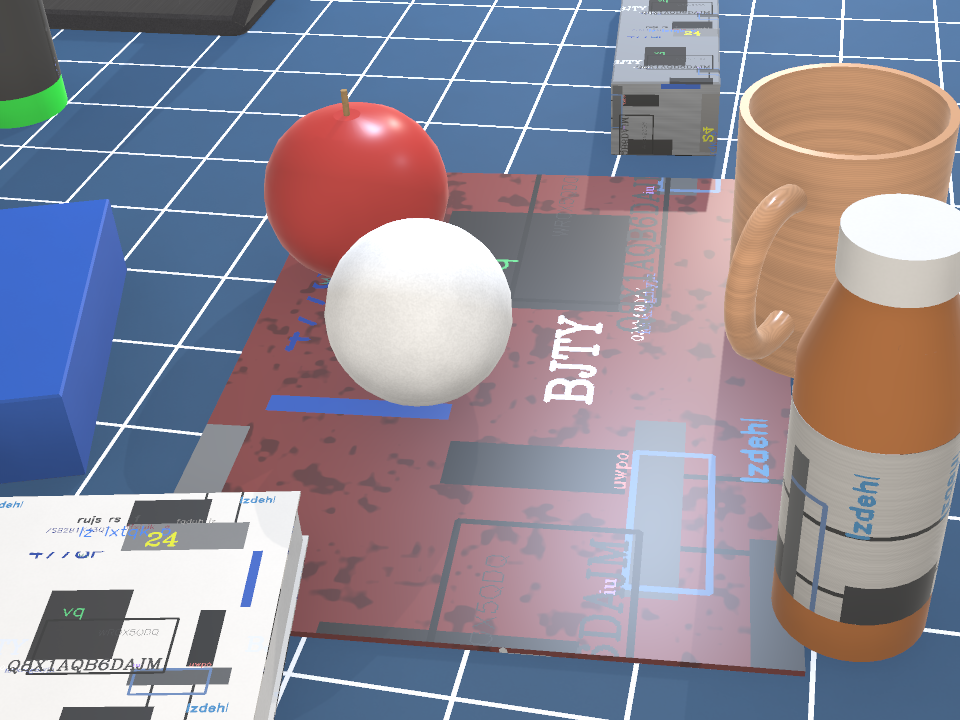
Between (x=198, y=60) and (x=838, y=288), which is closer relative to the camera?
(x=838, y=288)

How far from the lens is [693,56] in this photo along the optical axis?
0.614m

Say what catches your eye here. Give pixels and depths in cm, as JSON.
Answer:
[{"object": "ball", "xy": [418, 312], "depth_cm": 43.3}, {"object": "mug", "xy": [820, 186], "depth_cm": 43.0}]

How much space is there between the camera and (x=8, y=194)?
623mm

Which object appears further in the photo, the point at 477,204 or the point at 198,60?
the point at 198,60

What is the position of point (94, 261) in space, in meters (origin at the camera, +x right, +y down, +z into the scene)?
(-0.144, -0.037, 0.506)

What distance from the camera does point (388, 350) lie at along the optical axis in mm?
438

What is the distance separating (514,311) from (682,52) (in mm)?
176

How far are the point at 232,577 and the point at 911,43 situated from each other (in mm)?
484

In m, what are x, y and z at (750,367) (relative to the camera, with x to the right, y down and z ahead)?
(0.097, 0.003, 0.483)

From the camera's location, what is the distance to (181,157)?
2.107 ft

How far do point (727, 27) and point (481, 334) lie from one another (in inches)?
14.05

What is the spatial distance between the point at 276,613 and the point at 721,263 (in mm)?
245

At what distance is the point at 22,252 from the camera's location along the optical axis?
1.680 feet

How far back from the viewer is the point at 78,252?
0.510 metres

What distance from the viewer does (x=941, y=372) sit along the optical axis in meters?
0.319

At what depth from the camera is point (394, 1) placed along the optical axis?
783mm

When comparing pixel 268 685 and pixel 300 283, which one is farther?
pixel 300 283
